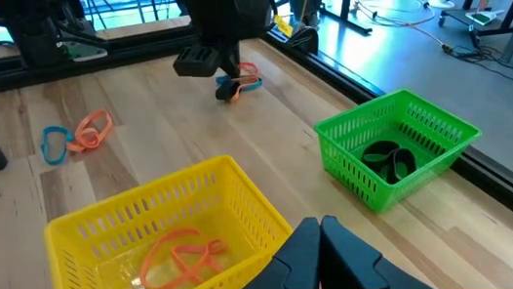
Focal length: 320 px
**Would the gripper have to move left or right to meet the green basket at pixel [399, 118]? Return JSON.**
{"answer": "right"}

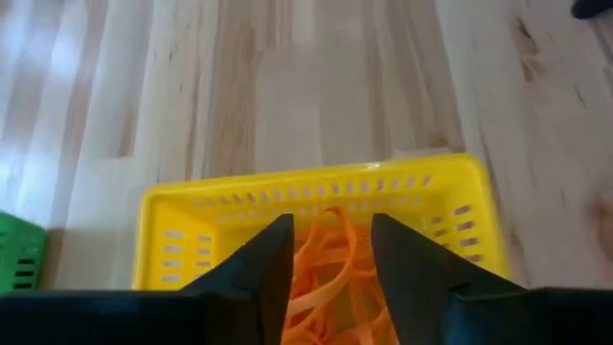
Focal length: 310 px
**Would the gripper have to move left or right to meet the yellow basket at pixel [203, 216]? Return JSON.**
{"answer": "left"}

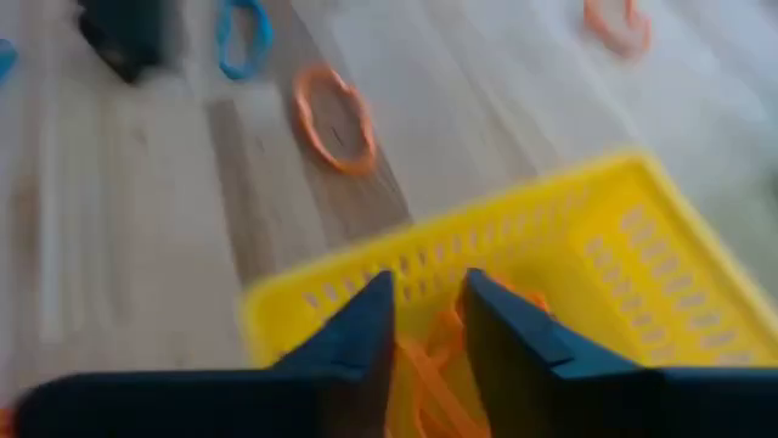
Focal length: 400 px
**Would the gripper have to move left or right to meet the yellow basket at pixel [592, 236]? Return JSON.**
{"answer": "right"}

